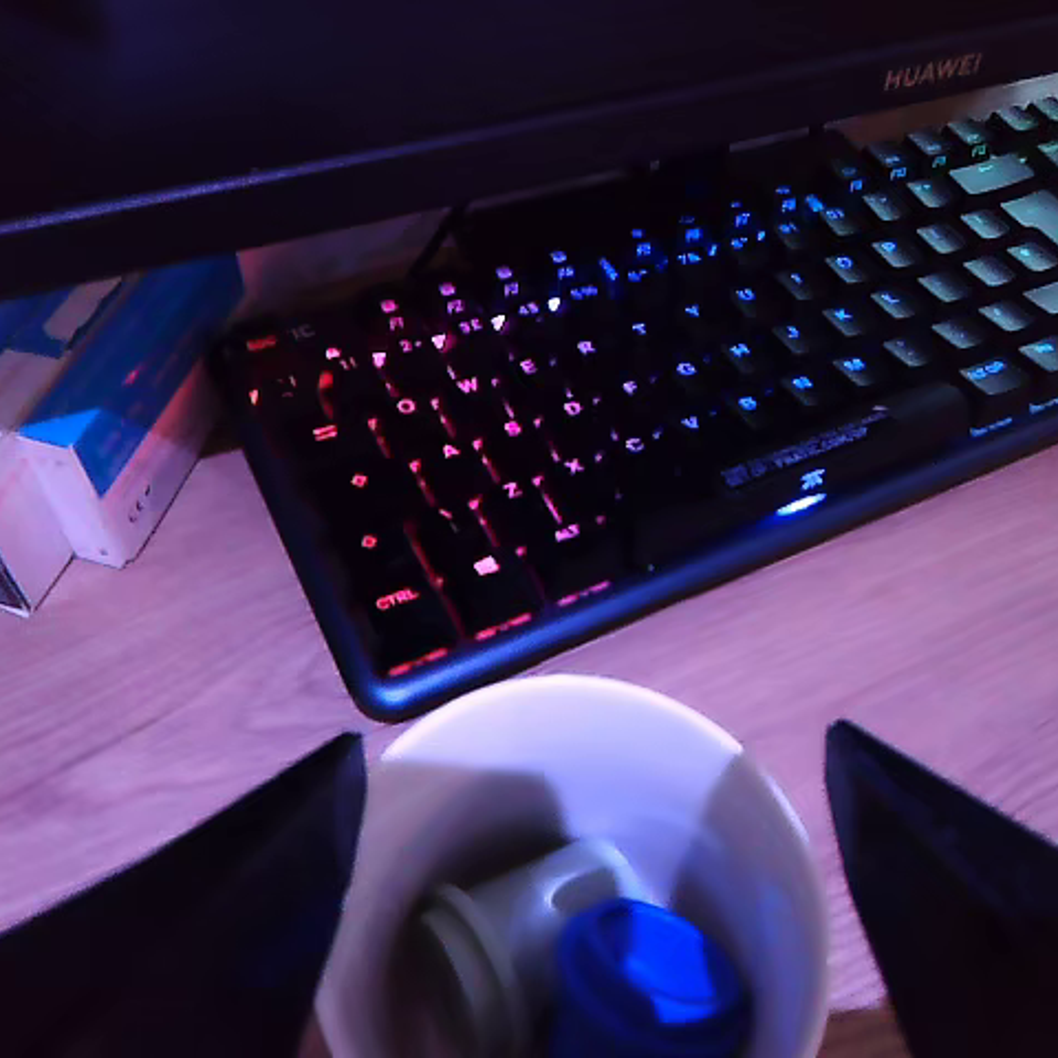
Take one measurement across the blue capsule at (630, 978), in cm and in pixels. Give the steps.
Physical span ~ 3.4 cm
Edges: (556, 978), (741, 978)
Span in the image = 741 - 556 = 185 px
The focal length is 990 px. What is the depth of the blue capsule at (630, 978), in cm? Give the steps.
Depth = focal length * physical span / span in the image = 990 * 3.4 / 185 = 18.2 cm
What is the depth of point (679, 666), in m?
0.278
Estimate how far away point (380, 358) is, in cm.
28.9
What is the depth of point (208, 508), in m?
0.309
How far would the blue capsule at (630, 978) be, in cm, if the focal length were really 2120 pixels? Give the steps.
Depth = focal length * physical span / span in the image = 2120 * 3.4 / 185 = 39.0 cm
